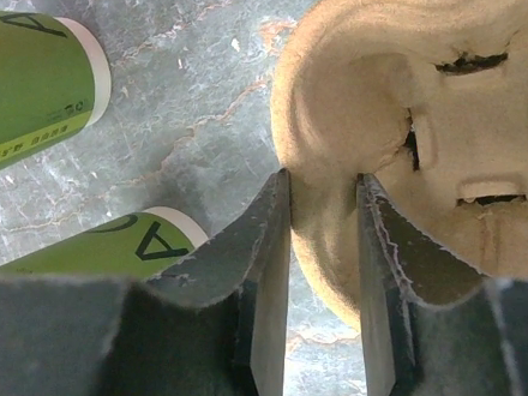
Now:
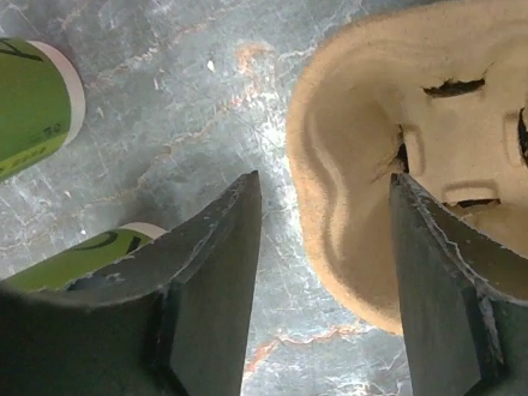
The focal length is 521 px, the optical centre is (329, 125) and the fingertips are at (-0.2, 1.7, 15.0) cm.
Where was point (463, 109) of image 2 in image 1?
[482, 89]
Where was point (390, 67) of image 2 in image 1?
[391, 35]
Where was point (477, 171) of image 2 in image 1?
[498, 162]
